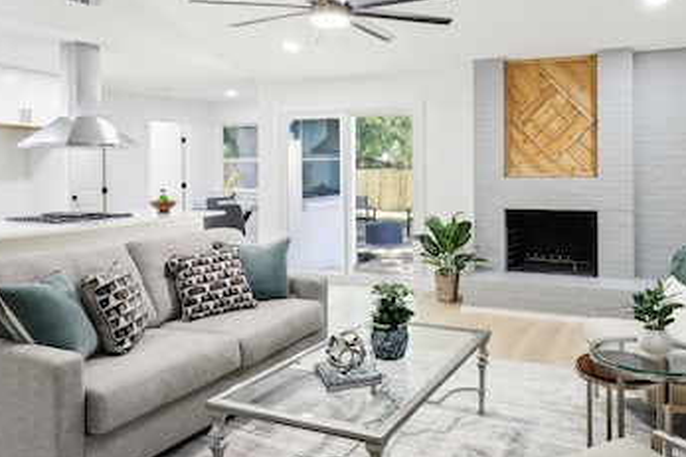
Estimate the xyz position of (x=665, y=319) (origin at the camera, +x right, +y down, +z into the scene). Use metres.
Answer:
(1.30, 0.37, 2.22)

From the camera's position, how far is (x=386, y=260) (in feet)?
22.6

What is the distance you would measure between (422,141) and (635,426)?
3.81m

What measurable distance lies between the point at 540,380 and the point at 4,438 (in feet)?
8.88

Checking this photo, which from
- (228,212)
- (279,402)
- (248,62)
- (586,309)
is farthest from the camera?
(228,212)

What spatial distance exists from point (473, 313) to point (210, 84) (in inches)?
183

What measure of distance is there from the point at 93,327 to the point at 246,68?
4358mm

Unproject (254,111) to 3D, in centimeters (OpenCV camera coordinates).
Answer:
(-140, -192, 944)

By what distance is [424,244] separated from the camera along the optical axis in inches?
226

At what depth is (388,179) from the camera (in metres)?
6.44

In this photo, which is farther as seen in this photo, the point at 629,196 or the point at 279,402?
the point at 629,196

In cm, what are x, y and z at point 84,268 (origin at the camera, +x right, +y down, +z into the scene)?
(-127, 18, 309)

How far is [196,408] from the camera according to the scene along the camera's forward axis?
288 cm

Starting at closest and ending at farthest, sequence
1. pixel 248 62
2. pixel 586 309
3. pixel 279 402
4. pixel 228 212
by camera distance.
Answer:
pixel 279 402
pixel 586 309
pixel 248 62
pixel 228 212

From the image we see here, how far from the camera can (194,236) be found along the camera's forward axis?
3.81 metres

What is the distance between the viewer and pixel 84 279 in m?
3.00

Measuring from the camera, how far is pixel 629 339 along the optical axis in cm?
248

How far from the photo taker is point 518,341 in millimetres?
4367

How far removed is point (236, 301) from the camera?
352cm

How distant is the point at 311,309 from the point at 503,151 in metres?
2.85

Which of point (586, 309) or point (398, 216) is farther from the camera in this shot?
point (398, 216)

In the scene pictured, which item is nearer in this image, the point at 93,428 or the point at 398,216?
the point at 93,428

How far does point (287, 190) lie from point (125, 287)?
409cm
